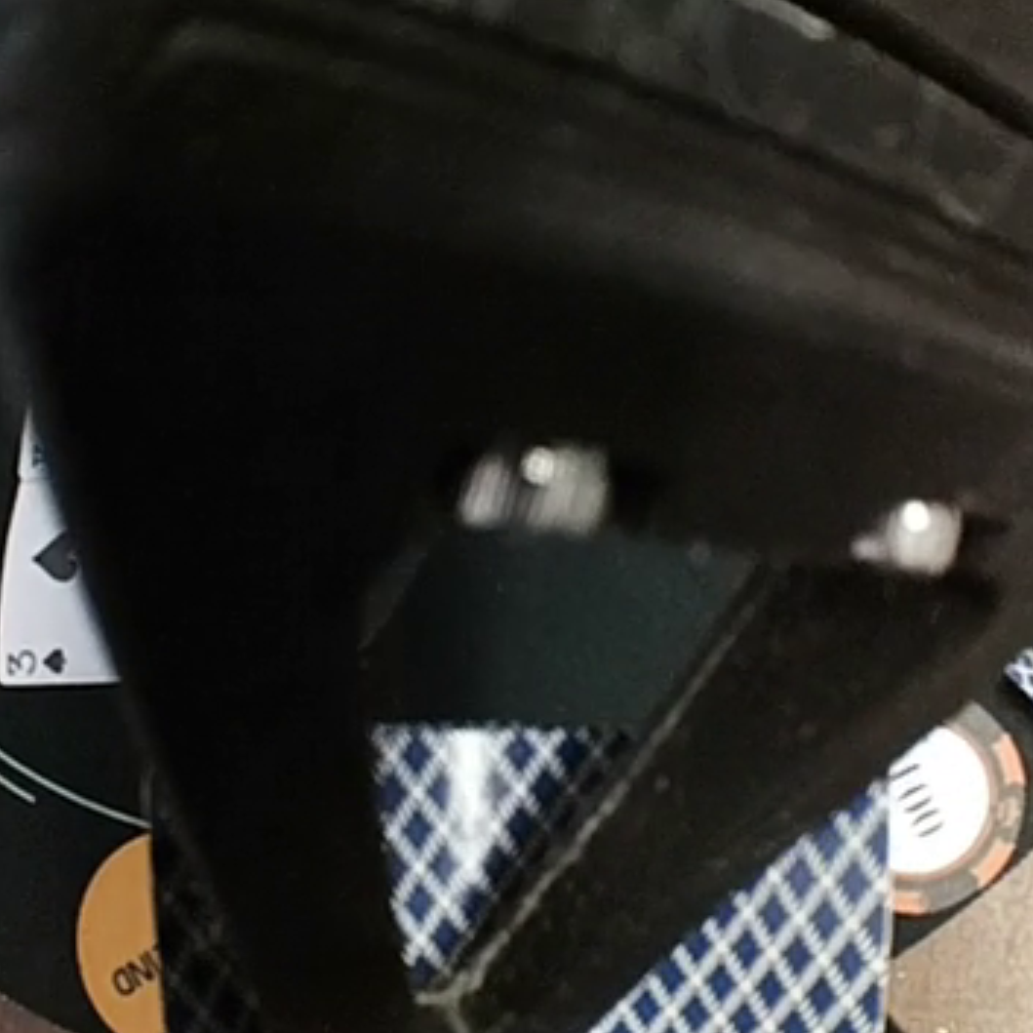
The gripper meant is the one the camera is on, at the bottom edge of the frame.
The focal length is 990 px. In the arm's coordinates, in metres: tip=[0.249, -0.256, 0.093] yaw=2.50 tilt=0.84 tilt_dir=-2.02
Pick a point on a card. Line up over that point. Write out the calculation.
Card: pixel (51, 645)
Where the gripper would land: (533, 1022)
Error right in the image ≈ -0.131 m
Error up in the image ≈ 0.065 m
Image right, in the arm's axes = (cos(yaw), sin(yaw)) = (cos(2.50), sin(2.50)) = (-0.801, 0.598)
Image up, in the arm's axes = (-sin(yaw), cos(yaw)) = (-0.598, -0.801)
Move = error right · image right + error up · image up = -0.131 · (-0.801, 0.598) + 0.065 · (-0.598, -0.801) = (0.066, -0.130) m
New position = tip + move = (0.249, -0.256) + (0.066, -0.130) = (0.315, -0.386) m
Length of the move = √(0.066² + (-0.130)²) = 0.146 m
Lined up already (within 0.02 m)? 0.146 ≥ 0.02, so no
